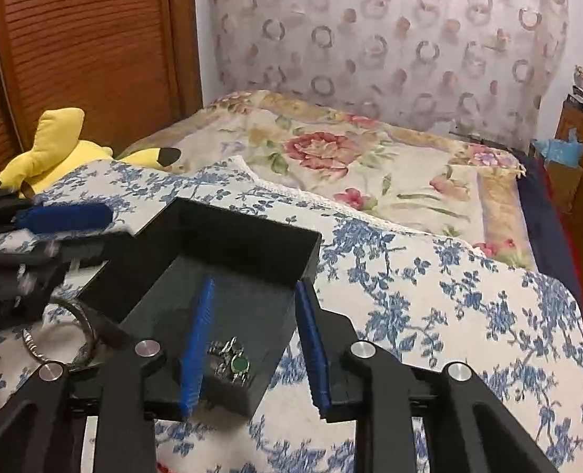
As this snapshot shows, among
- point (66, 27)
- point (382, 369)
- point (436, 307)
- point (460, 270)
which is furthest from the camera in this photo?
point (66, 27)

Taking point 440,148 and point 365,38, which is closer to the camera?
point 440,148

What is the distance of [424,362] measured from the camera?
215 millimetres

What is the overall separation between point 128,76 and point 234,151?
0.489 m

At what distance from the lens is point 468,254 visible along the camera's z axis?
0.299m

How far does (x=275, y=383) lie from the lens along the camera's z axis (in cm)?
20.4

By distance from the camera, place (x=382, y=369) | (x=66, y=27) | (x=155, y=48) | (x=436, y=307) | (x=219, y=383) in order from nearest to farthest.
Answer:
(x=382, y=369), (x=219, y=383), (x=436, y=307), (x=66, y=27), (x=155, y=48)

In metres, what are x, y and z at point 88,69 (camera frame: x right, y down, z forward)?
(-0.629, -0.517, 0.769)

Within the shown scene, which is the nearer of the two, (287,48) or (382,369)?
(382,369)

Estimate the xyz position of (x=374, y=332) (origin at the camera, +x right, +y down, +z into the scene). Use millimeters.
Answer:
(65, 74, 238)

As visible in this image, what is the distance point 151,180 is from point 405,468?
1.352 ft

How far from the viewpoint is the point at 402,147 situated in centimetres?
111.6

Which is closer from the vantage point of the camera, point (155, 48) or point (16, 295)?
point (16, 295)

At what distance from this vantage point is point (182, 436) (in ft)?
0.553

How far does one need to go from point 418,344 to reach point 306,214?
0.589ft

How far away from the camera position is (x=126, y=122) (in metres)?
1.013

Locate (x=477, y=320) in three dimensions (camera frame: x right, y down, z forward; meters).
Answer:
(0.161, 0.075, 0.240)

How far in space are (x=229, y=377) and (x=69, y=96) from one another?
3.169 feet

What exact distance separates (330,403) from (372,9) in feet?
6.617

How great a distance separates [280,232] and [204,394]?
0.420 feet

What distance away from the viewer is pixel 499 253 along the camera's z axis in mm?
687

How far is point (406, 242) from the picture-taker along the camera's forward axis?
31.3cm

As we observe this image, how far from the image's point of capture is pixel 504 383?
19.3cm
